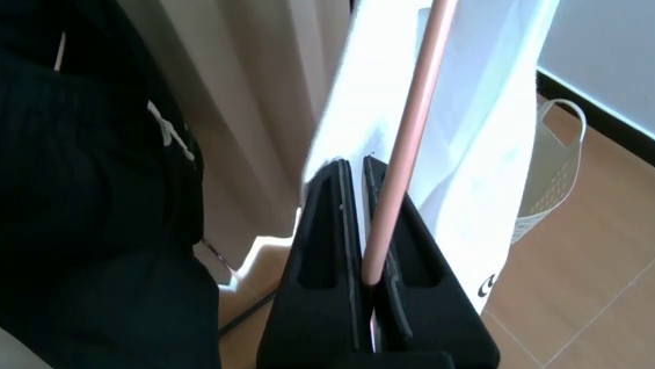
### At what distance from the camera does the spot at pixel column 500, row 334 appear, in cm? No need to be exact. Digits only.
108

### Let me know the depth of the spot at pixel column 595, row 79. (Unit: cm) No need to be exact. Digits only.
127

### Along the viewing direction, how far away is the spot at pixel column 87, row 117, in cm? No need to be exact. Digits only.
45

### The spot at pixel column 59, row 67 or the spot at pixel column 519, row 248, which one's closer?
spot at pixel column 59, row 67

